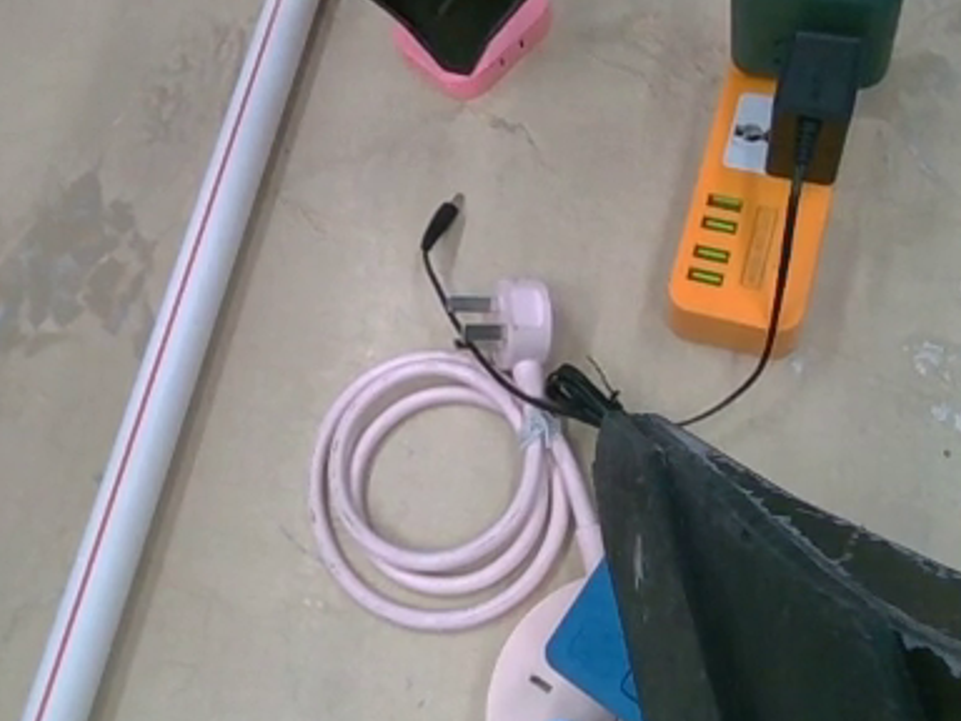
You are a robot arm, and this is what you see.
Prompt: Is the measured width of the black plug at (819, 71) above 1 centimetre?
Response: Yep.

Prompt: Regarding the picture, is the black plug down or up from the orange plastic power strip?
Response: Up.

